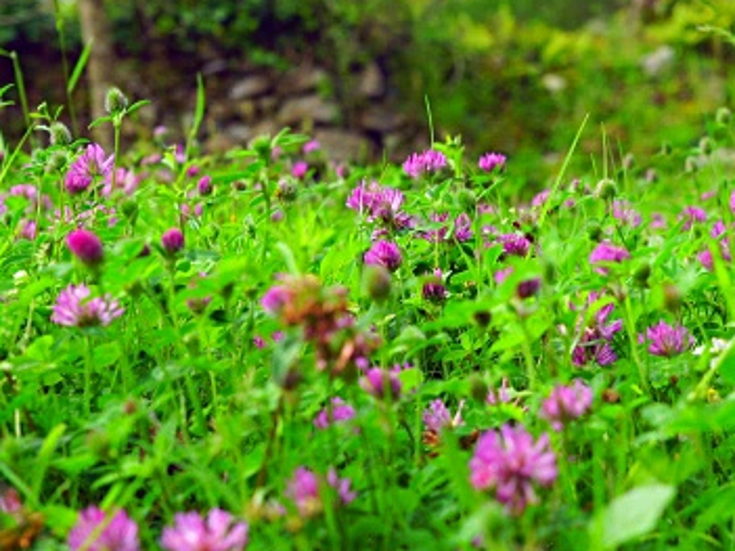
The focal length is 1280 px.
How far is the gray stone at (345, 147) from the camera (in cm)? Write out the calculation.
Endpoints: (313, 139), (368, 139)
Physical span: about 12.2 cm
Span in the image = 368 - 313 = 55 px
Depth = focal length * physical span / span in the image = 1280 * 12.2 / 55 = 283.9 cm
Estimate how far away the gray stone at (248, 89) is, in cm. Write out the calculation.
Endpoints: (228, 96), (269, 82)
Physical span: about 10.1 cm
Span in the image = sqrt((269 - 228)^2 + (96 - 82)^2) = 43 px
Depth = focal length * physical span / span in the image = 1280 * 10.1 / 43 = 300.7 cm
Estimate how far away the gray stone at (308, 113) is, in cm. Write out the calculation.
Endpoints: (276, 117), (339, 108)
Physical span: about 14.5 cm
Span in the image = sqrt((339 - 276)^2 + (117 - 108)^2) = 64 px
Depth = focal length * physical span / span in the image = 1280 * 14.5 / 64 = 290.0 cm
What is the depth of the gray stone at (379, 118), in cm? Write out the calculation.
Endpoints: (360, 115), (404, 123)
Physical span: about 10.5 cm
Span in the image = sqrt((404 - 360)^2 + (123 - 115)^2) = 45 px
Depth = focal length * physical span / span in the image = 1280 * 10.5 / 45 = 298.7 cm
